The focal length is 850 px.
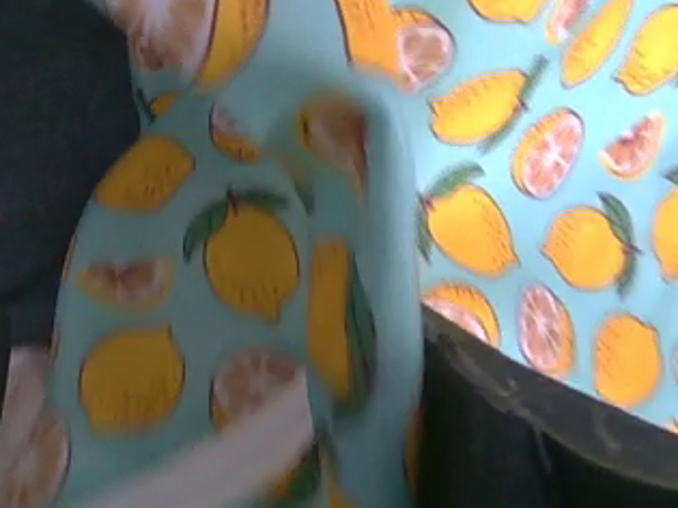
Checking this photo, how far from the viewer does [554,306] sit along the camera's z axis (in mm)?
202

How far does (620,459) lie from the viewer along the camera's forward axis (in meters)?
0.08

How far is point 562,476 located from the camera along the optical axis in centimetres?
7.7

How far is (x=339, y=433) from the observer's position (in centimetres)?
11.5

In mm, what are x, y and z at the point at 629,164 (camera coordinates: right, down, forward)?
(68, -21, 210)

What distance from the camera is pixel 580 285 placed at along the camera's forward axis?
207mm

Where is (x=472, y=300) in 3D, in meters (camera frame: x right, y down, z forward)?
(0.028, 0.010, 0.189)

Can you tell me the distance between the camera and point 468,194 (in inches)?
7.33

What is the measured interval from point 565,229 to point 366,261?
103 millimetres

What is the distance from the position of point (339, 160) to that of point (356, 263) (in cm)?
1.5

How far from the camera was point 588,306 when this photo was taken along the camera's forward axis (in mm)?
208

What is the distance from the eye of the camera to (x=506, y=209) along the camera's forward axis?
193mm

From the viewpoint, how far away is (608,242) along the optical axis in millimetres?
211

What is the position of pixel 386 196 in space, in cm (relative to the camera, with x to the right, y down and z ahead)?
(0.6, -0.8, 11.4)
